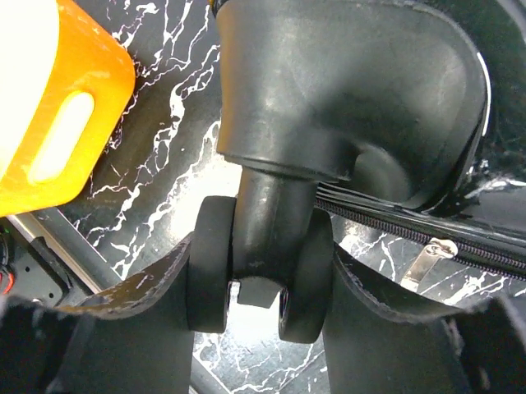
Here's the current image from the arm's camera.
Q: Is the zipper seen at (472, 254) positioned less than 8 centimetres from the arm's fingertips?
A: no
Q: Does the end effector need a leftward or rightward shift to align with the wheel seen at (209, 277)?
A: The lateral correction needed for the wheel seen at (209, 277) is to the left.
